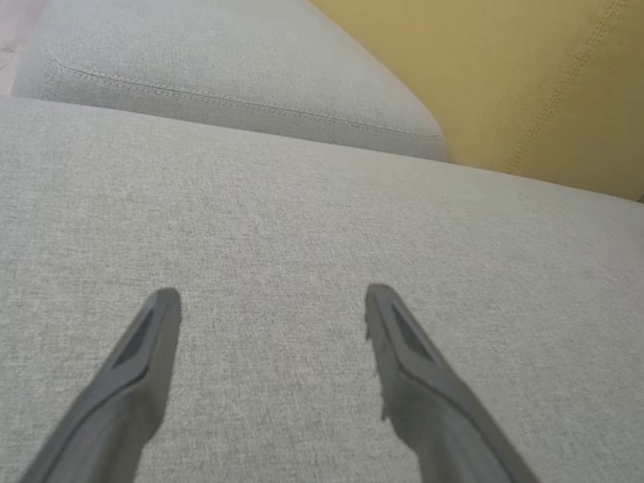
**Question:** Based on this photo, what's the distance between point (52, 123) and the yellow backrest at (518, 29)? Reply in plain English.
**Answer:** Point (52, 123) and the yellow backrest at (518, 29) are 613 millimeters apart.

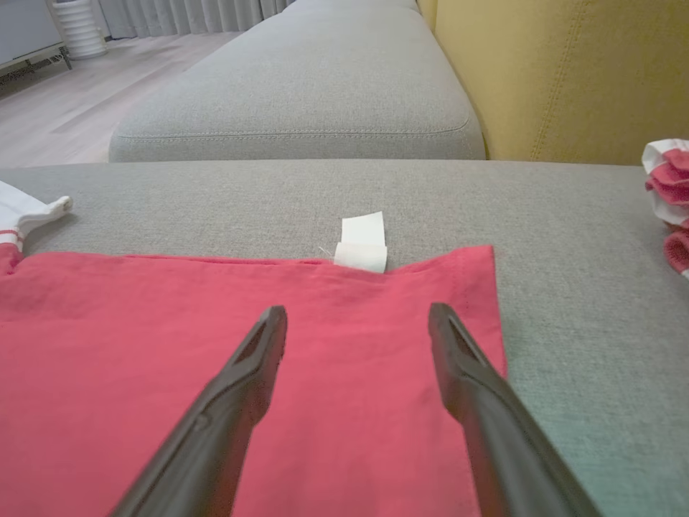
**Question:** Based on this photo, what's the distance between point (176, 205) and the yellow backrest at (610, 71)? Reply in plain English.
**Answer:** Point (176, 205) and the yellow backrest at (610, 71) are 422 millimeters apart.

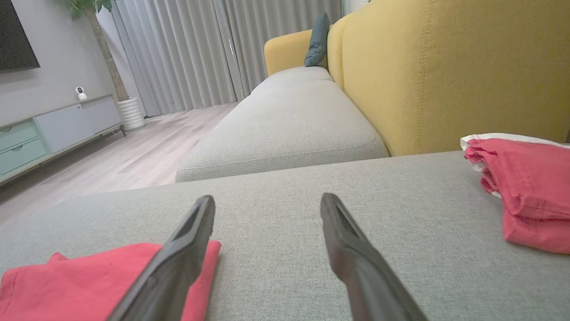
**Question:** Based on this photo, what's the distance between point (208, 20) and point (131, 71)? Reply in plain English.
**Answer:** Point (208, 20) and point (131, 71) are 1413 millimeters apart.

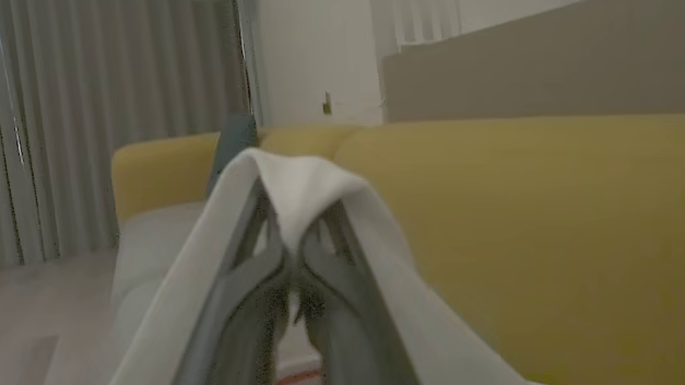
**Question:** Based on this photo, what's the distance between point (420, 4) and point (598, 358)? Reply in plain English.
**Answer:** Point (420, 4) and point (598, 358) are 1403 millimeters apart.

